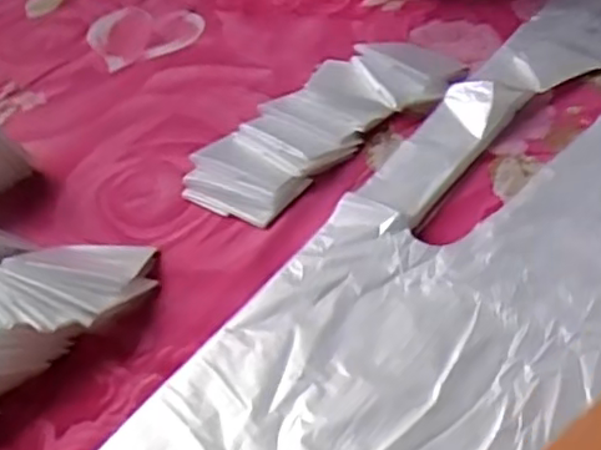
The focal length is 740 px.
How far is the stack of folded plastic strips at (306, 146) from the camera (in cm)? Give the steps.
Edges: (207, 209), (426, 48)
Actual size ≈ 22.3 cm
Apparent size = √((426 − 207)² + (209 − 48)²) = 272 px
Depth = focal length × actual size ÷ apparent size = 740 × 22.3 ÷ 272 = 60.7 cm
